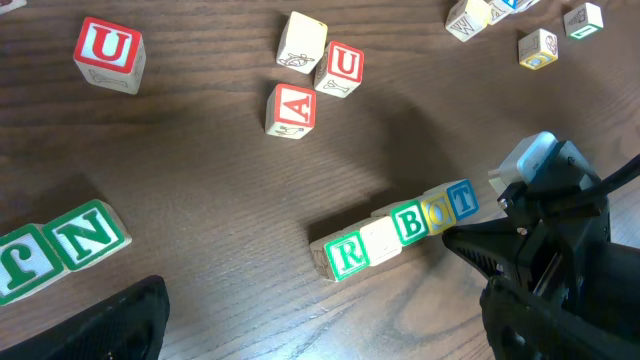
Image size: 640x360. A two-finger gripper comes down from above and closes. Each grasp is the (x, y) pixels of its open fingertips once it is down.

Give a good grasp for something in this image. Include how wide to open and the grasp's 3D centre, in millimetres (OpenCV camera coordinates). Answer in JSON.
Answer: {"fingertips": [[520, 22], [536, 85]], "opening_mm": 82, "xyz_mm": [251, -154, 391]}

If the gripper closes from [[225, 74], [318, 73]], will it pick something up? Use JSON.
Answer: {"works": false, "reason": "misses"}

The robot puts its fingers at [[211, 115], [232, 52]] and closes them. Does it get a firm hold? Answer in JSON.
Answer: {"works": false, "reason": "misses"}

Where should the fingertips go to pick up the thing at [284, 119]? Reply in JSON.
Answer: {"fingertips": [[281, 82], [291, 153]]}

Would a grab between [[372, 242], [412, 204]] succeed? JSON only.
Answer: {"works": false, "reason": "too_narrow"}

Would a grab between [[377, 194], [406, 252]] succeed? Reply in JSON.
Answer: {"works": true}

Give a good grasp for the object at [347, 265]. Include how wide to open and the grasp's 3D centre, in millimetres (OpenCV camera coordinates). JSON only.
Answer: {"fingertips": [[383, 193], [403, 252]], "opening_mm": 53, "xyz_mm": [61, 36, 277]}

